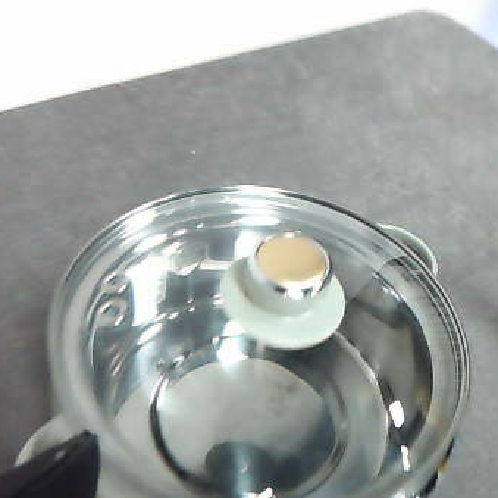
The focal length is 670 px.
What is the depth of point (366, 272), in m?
0.47
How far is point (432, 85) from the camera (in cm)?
88.5
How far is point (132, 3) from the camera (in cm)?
70.5
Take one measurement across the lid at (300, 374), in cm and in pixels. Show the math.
Real size ≈ 23.8 cm
Edge pixels: (56, 293), (454, 426)
Size in the image = √((454 - 56)² + (426 - 293)²) = 420 px
